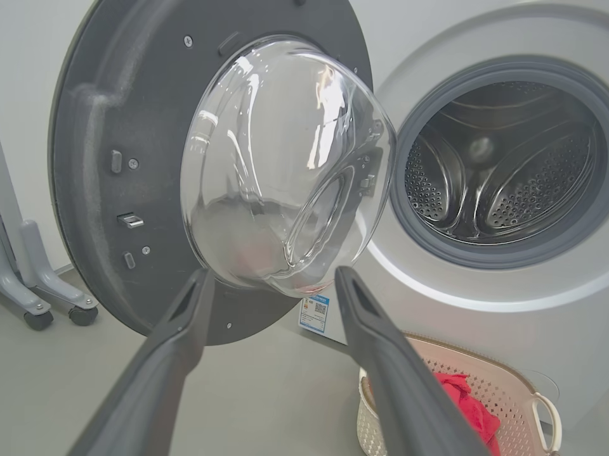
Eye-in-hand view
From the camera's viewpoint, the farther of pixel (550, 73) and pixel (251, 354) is pixel (251, 354).
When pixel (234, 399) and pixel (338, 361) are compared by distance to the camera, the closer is pixel (234, 399).
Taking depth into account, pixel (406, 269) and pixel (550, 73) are 13.9 inches apart.
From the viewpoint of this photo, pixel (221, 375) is 22.7 inches away.
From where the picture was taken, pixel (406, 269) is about 23.6 inches away.
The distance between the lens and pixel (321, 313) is 26.1 inches.
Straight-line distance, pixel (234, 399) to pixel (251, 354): 3.9 inches.
